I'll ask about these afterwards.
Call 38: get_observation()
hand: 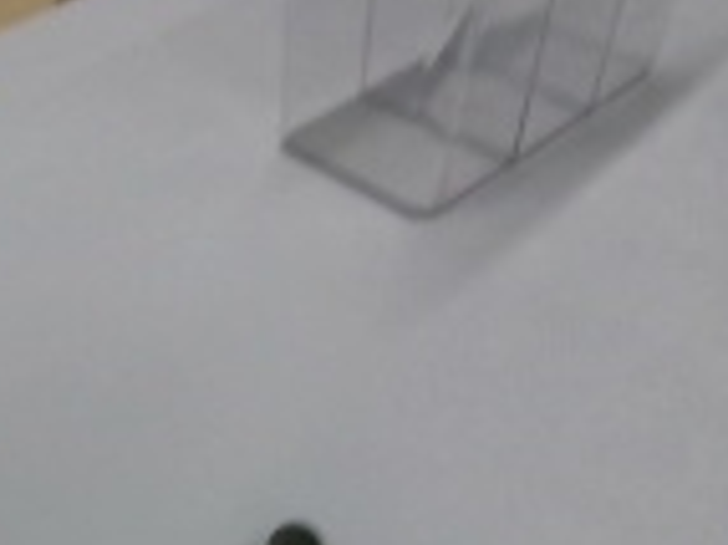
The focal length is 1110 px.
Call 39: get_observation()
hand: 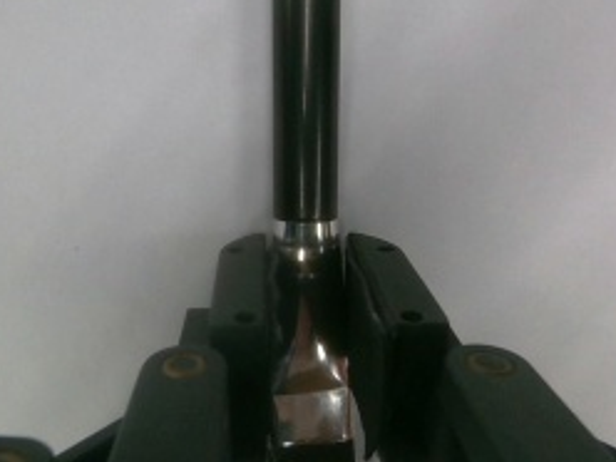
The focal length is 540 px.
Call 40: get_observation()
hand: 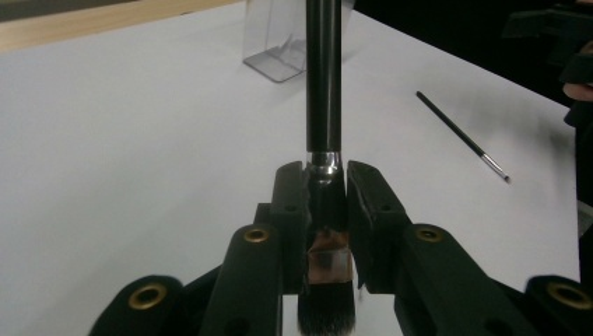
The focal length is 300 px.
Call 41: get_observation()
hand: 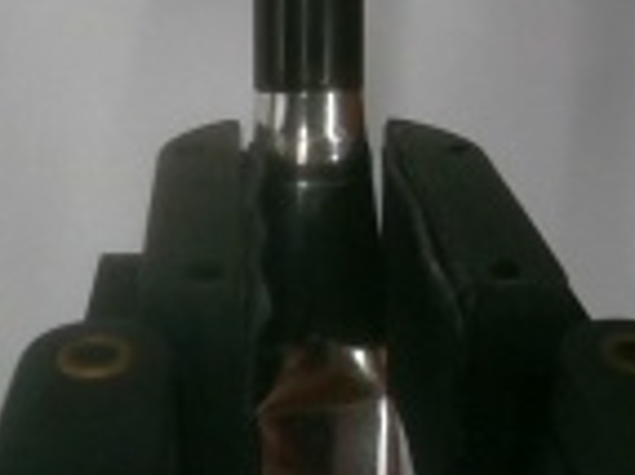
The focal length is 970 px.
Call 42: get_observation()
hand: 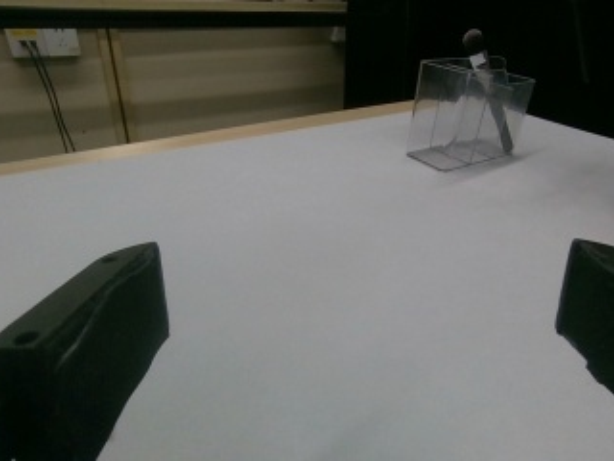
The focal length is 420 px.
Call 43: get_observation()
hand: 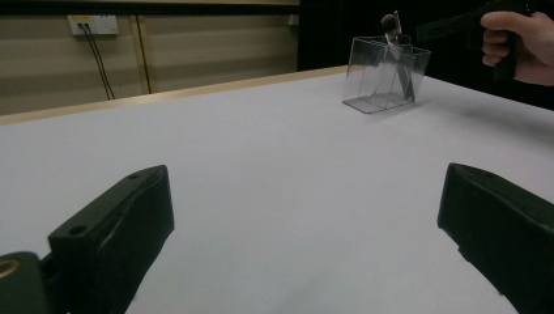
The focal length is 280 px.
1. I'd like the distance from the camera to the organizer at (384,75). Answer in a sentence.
Looking through the camera, the organizer at (384,75) is about 40.7 cm away.
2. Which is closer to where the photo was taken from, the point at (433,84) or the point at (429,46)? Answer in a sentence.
The nearer to the camera, of the point at (433,84) and the point at (429,46), is the point at (433,84).
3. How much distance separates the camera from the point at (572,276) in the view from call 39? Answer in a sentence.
The point at (572,276) in the view from call 39 appears at a camera distance of 11.7 cm.
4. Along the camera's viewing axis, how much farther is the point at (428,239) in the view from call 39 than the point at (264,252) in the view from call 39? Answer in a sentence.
The point at (428,239) in the view from call 39 sits deeper in the scene than the point at (264,252) in the view from call 39, by 2.4 cm.
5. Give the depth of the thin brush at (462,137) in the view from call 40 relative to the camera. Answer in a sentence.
Relative to the camera, the thin brush at (462,137) in the view from call 40 sits at a depth of 33.5 cm.
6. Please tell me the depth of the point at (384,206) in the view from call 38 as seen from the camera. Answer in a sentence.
The point at (384,206) in the view from call 38 lies at roughly 32.7 cm from the camera.
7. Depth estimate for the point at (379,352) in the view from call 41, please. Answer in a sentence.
From the lens, the point at (379,352) in the view from call 41 is about 9.3 cm away.
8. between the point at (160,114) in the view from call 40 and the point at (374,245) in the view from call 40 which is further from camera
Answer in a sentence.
Between the point at (160,114) in the view from call 40 and the point at (374,245) in the view from call 40, the greater distance from the camera belongs to the point at (160,114) in the view from call 40.
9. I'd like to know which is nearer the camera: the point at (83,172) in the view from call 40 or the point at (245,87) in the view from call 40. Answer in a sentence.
Of the point at (83,172) in the view from call 40 and the point at (245,87) in the view from call 40, the one in front from the camera's view is the point at (83,172) in the view from call 40.
